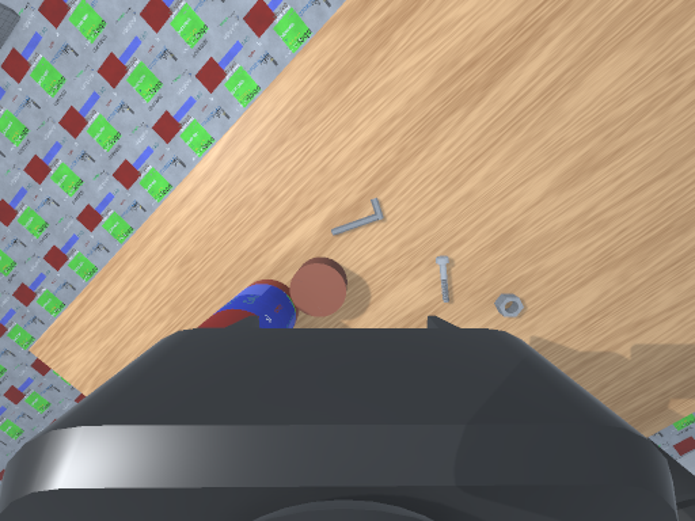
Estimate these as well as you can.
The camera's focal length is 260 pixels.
From the bolt at (x=443, y=276), how far is the nut at (x=512, y=307)? A rough figure will do. Tell me briefly. -> About 8 centimeters, straight-line.
From the hex key at (x=361, y=221), how far is the cylinder at (x=319, y=286)? A rough figure will do. Tell me briefly. -> About 7 centimeters, straight-line.
From the spot at pixel (x=124, y=163), how far is the spot at pixel (x=33, y=418)? A rough figure will do. Tell me briefly. -> About 156 centimeters, straight-line.
From the spot at pixel (x=280, y=116), how far is the spot at pixel (x=215, y=116)? A rough figure will do. Tell me briefly. -> About 108 centimeters, straight-line.
